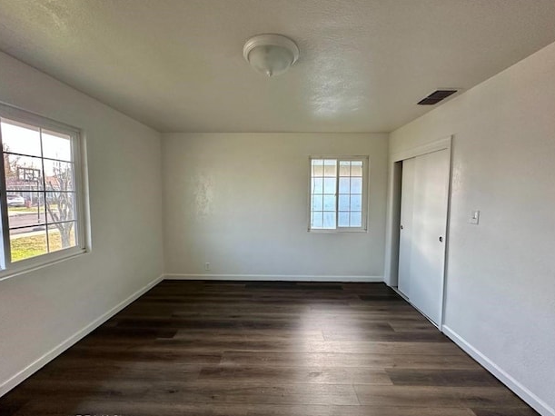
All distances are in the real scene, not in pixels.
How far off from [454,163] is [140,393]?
3.44 m

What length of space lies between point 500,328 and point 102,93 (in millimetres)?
4152

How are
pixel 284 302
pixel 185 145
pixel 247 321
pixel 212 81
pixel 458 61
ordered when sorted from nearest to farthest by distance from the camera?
pixel 458 61 → pixel 212 81 → pixel 247 321 → pixel 284 302 → pixel 185 145

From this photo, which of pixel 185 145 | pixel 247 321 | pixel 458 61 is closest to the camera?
pixel 458 61

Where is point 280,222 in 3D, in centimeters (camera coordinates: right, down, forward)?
(4, 24, 424)

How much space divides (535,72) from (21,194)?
156 inches

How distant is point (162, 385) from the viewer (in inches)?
76.4

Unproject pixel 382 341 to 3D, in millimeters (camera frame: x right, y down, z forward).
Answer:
(1059, 1348, 2520)

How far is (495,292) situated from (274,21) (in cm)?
260

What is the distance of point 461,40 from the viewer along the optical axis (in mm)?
1609

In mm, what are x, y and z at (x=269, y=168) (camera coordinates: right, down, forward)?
(-136, -651, 4185)

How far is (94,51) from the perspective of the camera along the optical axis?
5.81ft

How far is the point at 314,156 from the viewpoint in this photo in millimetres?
4167

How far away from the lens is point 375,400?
5.93ft

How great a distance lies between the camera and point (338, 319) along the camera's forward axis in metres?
2.97

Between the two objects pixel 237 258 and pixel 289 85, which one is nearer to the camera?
pixel 289 85

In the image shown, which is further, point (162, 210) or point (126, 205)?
point (162, 210)

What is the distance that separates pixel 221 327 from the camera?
110 inches

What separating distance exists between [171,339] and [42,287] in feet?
3.95

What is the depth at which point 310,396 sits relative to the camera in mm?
1831

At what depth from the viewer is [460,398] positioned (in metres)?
1.83

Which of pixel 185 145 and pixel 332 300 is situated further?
pixel 185 145

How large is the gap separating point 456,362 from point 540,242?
126cm
